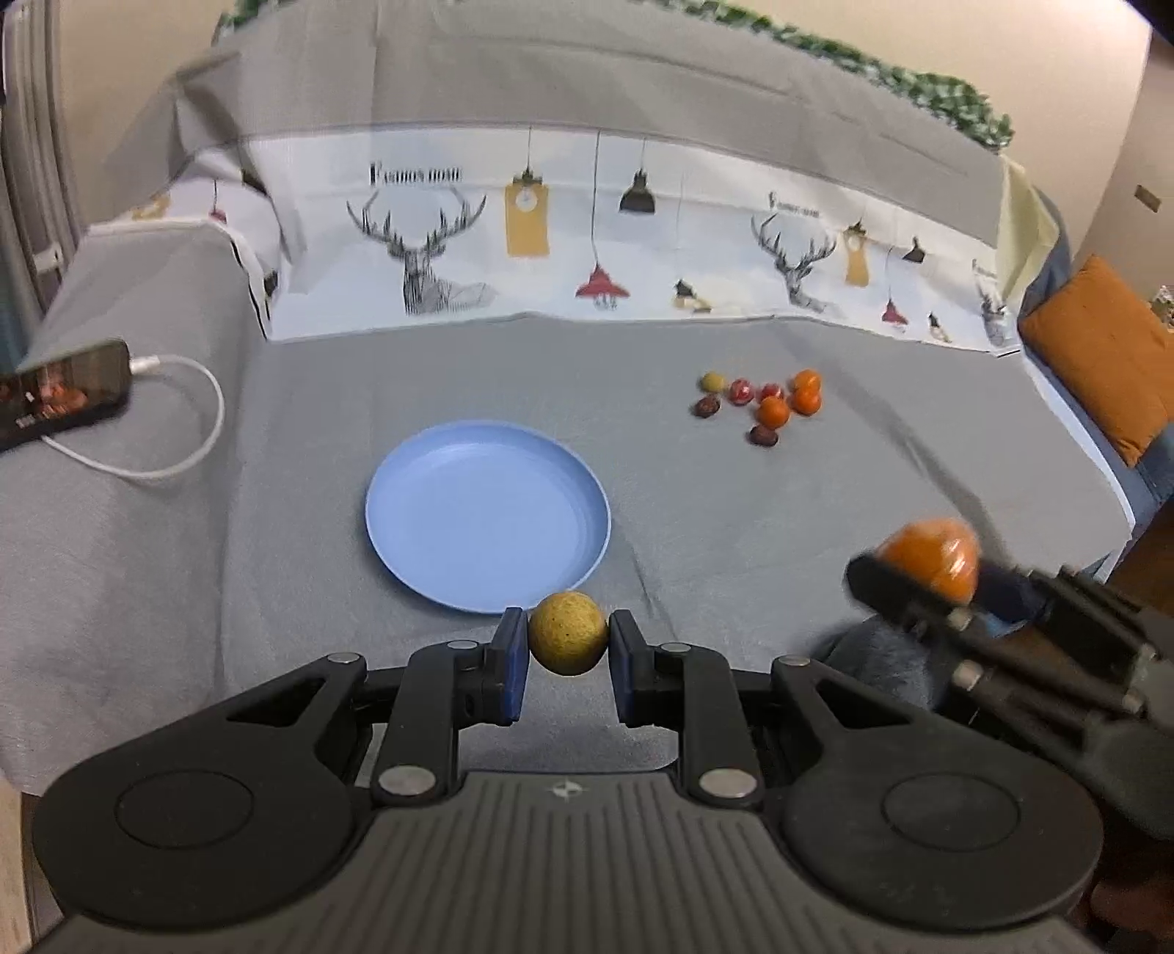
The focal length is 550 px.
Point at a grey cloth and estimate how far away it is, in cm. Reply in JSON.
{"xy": [808, 500], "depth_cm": 53.6}
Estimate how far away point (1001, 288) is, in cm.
95.9
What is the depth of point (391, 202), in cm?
62.7
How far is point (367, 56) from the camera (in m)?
0.51
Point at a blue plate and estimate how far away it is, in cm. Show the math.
Location: (412, 514)
Endpoints: (369, 540), (603, 491)
Apparent size = sqrt((603 - 369)^2 + (540 - 491)^2) = 239 px
True size: about 20.0 cm
Distance = focal length * true size / apparent size = 550 * 20.0 / 239 = 46.0 cm
